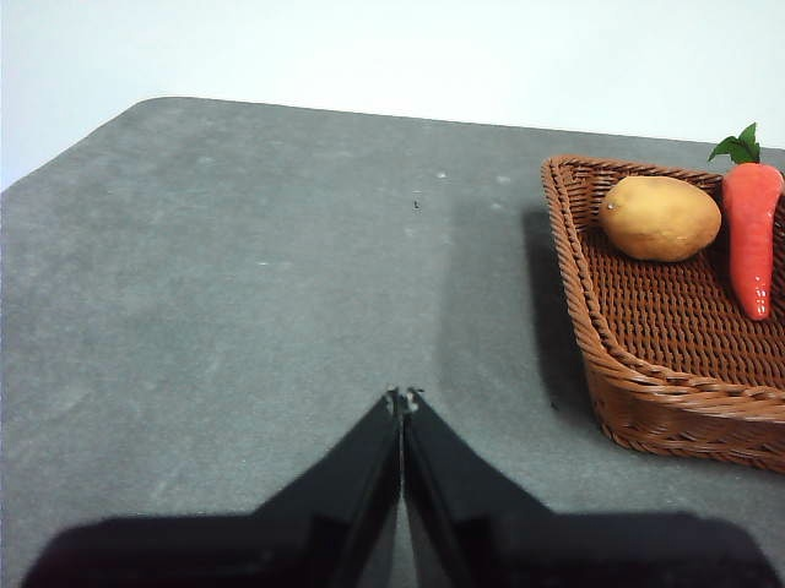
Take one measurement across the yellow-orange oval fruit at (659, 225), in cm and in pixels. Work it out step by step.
True size ≈ 6.0 cm
Edges: (659, 177), (659, 260)
Apparent size = 260 - 177 = 83 px
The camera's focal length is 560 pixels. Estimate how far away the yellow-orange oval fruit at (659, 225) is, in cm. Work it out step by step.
Distance from the camera = focal length * true size / apparent size = 560 * 6.0 / 83 = 40.5 cm
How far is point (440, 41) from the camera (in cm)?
67.6
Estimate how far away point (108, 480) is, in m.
0.24
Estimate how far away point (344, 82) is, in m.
0.70
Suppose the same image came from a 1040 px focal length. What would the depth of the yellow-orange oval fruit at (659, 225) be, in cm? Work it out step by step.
Distance from the camera = focal length * true size / apparent size = 1040 * 6.0 / 83 = 75.2 cm
